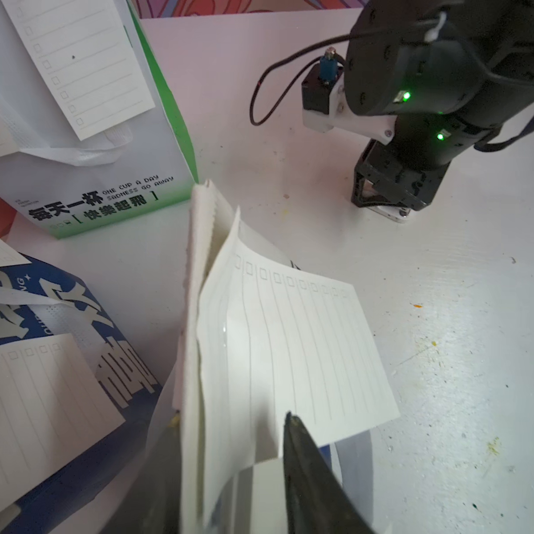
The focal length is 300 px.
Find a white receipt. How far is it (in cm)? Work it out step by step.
Position in the image: (71, 32)
Opposite edges: (39, 72), (123, 30)
Span in the image = √((123 − 39)² + (72 − 30)²) = 94 px
True span ≈ 7.1 cm
Distance from the camera = focal length × true span ÷ span in the image = 300 × 7.1 ÷ 94 = 22.7 cm
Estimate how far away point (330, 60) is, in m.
0.270
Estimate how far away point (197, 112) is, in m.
0.441
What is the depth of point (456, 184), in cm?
35.3
